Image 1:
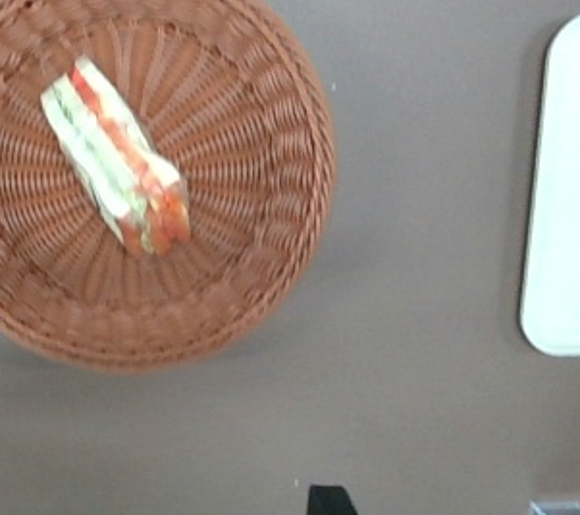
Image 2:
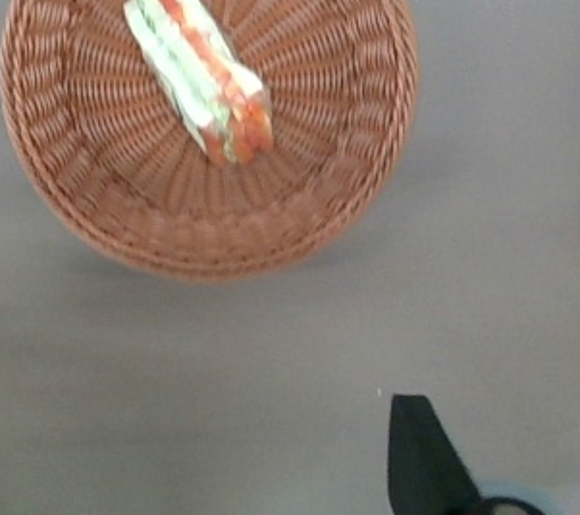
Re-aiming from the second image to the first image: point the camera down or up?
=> Up.
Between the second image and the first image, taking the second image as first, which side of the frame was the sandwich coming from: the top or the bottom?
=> The top.
